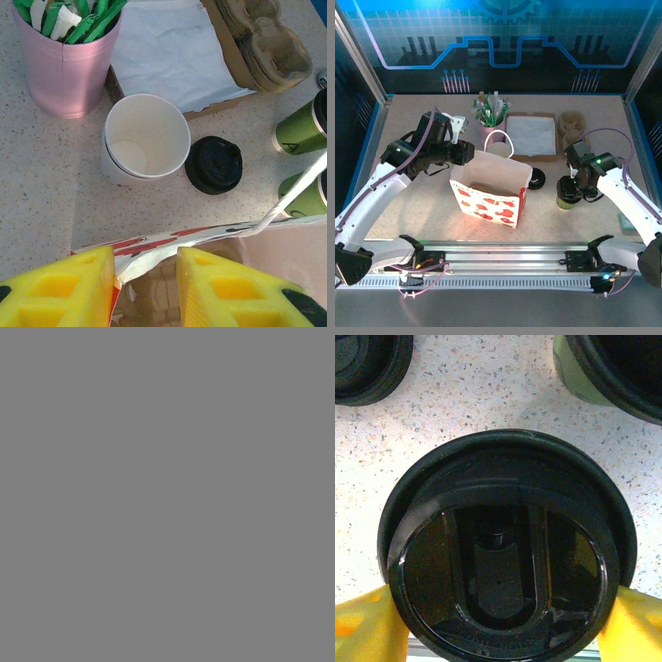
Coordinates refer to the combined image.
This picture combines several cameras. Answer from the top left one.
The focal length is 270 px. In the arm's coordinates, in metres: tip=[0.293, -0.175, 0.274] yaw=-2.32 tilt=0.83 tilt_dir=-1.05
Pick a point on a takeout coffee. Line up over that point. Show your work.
Takeout coffee: at (145, 139)
Spot straight below the gripper: (82, 251)
Error right in the picture ~ 0.064 m
Error up in the picture ~ 0.136 m
Picture right, in the arm's axes = (cos(yaw), sin(yaw)) = (cos(-2.32), sin(-2.32)) = (-0.681, -0.732)
Picture up, in the arm's axes = (-sin(yaw), cos(yaw)) = (0.732, -0.681)
Move = error right * picture right + error up * picture up = 0.064 * (-0.681, -0.732) + 0.136 * (0.732, -0.681) = (0.056, -0.139) m
Goal = tip + move = (0.293, -0.175) + (0.056, -0.139) = (0.349, -0.314) m
Length of the move = sqrt(0.056**2 + (-0.139)**2) = 0.150 m
Lined up before moving (within 0.02 m)? 0.150 >= 0.02, so no
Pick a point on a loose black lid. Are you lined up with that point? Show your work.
Loose black lid: at (214, 165)
Spot straight below the gripper: (82, 251)
Error right in the picture ~ 0.177 m
Error up in the picture ~ 0.120 m
Picture right, in the arm's axes = (cos(yaw), sin(yaw)) = (cos(-2.32), sin(-2.32)) = (-0.681, -0.732)
Picture up, in the arm's axes = (-sin(yaw), cos(yaw)) = (0.732, -0.681)
Move = error right * picture right + error up * picture up = 0.177 * (-0.681, -0.732) + 0.120 * (0.732, -0.681) = (-0.033, -0.211) m
Goal = tip + move = (0.293, -0.175) + (-0.033, -0.211) = (0.260, -0.386) m
Length of the move = sqrt((-0.033)**2 + (-0.211)**2) = 0.214 m
Lined up (within 0.02 m)? 0.214 >= 0.02, so no
